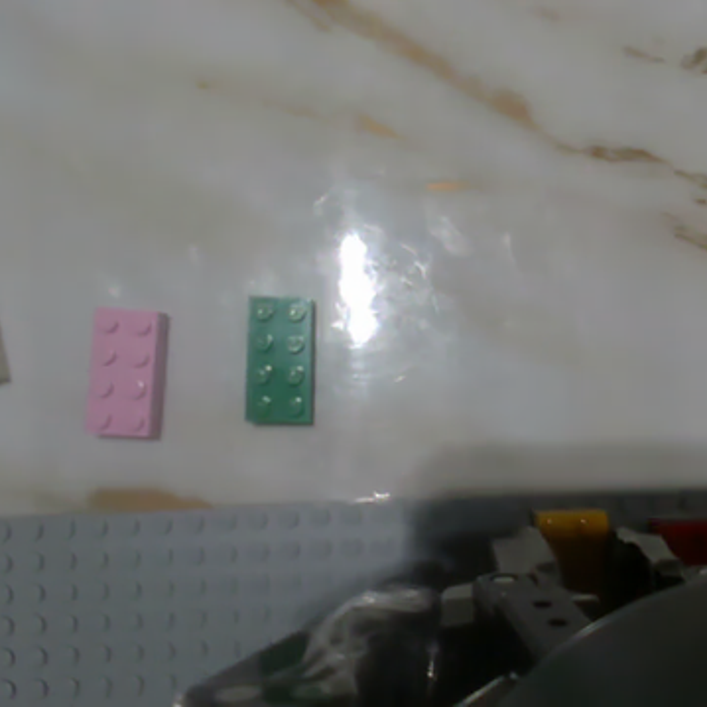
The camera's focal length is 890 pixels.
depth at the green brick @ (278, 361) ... 0.23 m
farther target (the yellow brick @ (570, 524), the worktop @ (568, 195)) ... the worktop
